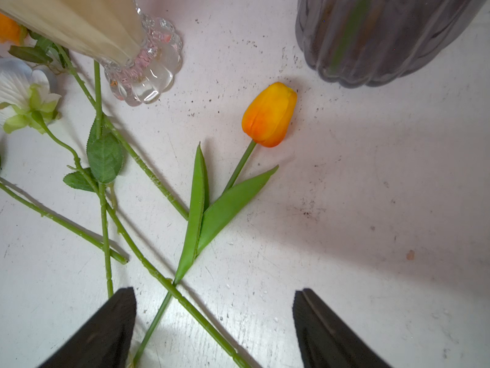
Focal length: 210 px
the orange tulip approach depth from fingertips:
9.4 cm.
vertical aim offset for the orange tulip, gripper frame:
6.2 cm up.
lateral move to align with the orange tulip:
3.7 cm right.
